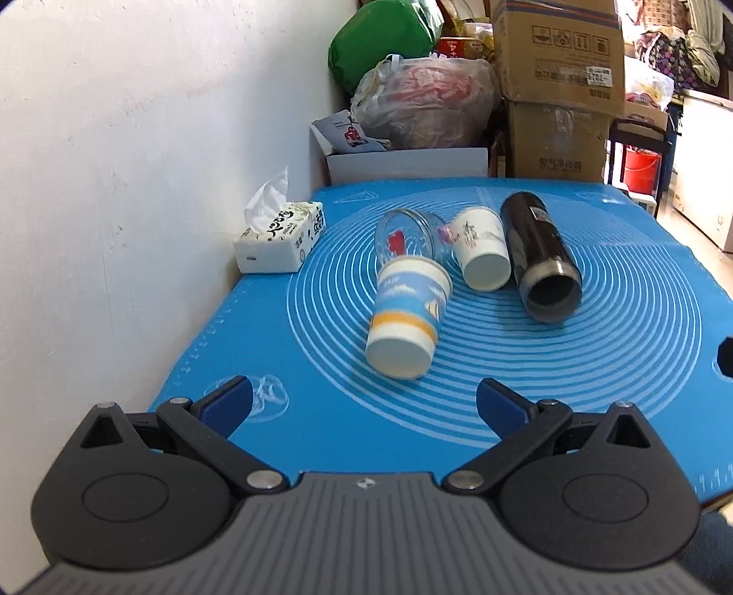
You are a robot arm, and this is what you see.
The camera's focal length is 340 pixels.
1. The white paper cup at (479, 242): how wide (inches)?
Around 2.2 inches
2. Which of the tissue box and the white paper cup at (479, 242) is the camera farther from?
The tissue box
